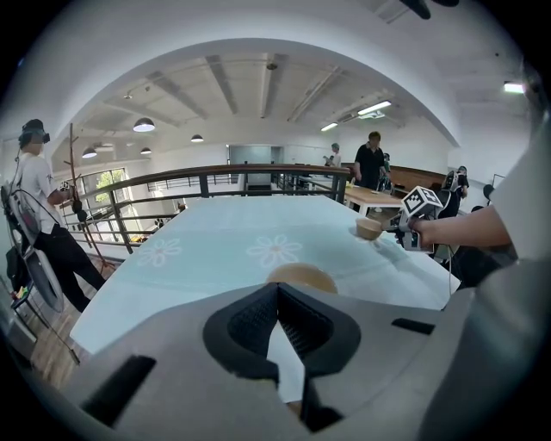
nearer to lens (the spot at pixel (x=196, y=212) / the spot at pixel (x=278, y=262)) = The spot at pixel (x=278, y=262).
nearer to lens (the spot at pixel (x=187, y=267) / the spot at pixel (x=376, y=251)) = The spot at pixel (x=187, y=267).
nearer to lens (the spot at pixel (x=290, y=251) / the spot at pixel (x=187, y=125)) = The spot at pixel (x=290, y=251).
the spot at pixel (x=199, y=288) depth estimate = 238 mm.
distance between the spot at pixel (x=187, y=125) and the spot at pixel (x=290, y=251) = 7232 mm.
